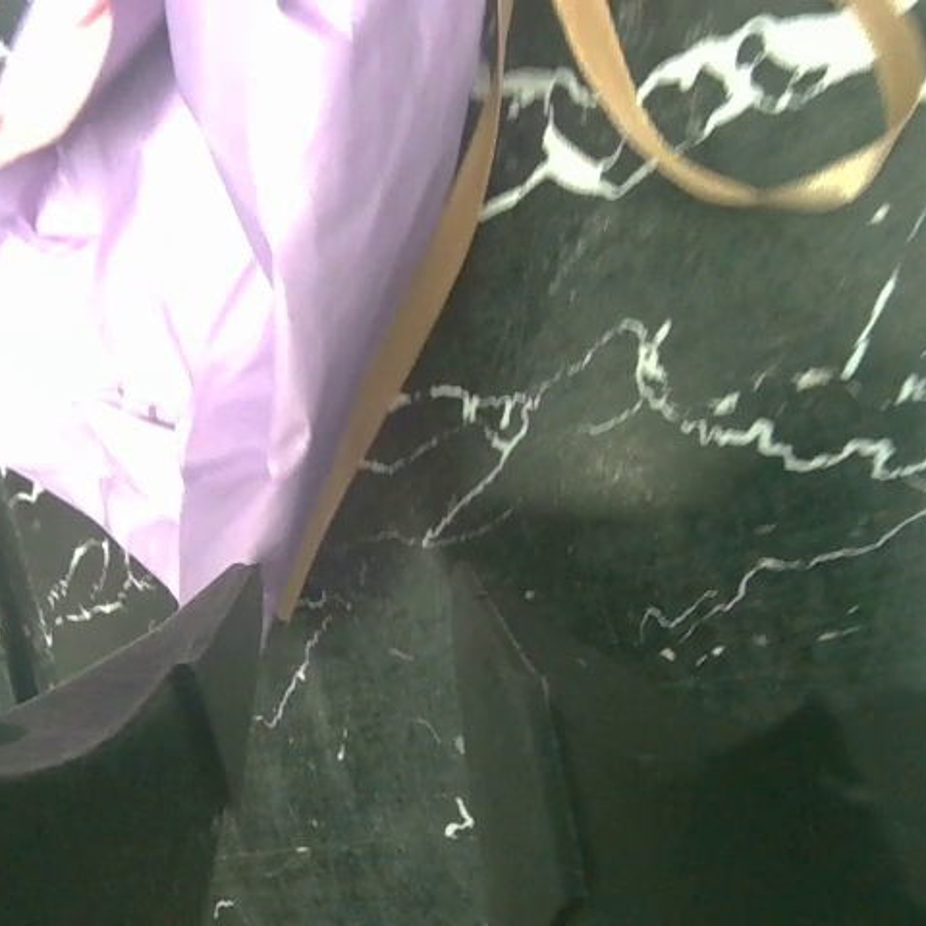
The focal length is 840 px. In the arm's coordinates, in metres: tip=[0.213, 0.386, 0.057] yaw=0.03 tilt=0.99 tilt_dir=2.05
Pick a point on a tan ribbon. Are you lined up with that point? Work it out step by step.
Tan ribbon: pixel (822, 191)
Spot straight below the gripper: (457, 555)
Gap right in the image ≈ 0.071 m
Gap up in the image ≈ 0.067 m
Image right, in the arm's axes = (cos(yaw), sin(yaw)) = (cos(0.03), sin(0.03)) = (1.000, 0.030)
Image up, in the arm's axes = (-sin(yaw), cos(yaw)) = (-0.030, 1.000)
Move = gap right × image right + gap up × image up = 0.071 × (1.000, 0.030) + 0.067 × (-0.030, 1.000) = (0.069, 0.069) m
Goal = tip + move = (0.213, 0.386) + (0.069, 0.069) = (0.282, 0.455) m
Length of the move = √(0.069² + 0.069²) = 0.098 m
Lined up (within 0.02 m)? 0.098 ≥ 0.02, so no
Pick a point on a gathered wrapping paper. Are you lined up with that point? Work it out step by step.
Gathered wrapping paper: pixel (128, 288)
Spot straight below the gripper: (457, 555)
Gap right in the image ≈ -0.073 m
Gap up in the image ≈ 0.062 m
Image right, in the arm's axes = (cos(yaw), sin(yaw)) = (cos(0.03), sin(0.03)) = (1.000, 0.030)
Image up, in the arm's axes = (-sin(yaw), cos(yaw)) = (-0.030, 1.000)
Move = gap right × image right + gap up × image up = -0.073 × (1.000, 0.030) + 0.062 × (-0.030, 1.000) = (-0.075, 0.060) m
Goal = tip + move = (0.213, 0.386) + (-0.075, 0.060) = (0.138, 0.446) m
Length of the move = √((-0.075)² + 0.060²) = 0.096 m
Lined up (within 0.02 m)? 0.096 ≥ 0.02, so no
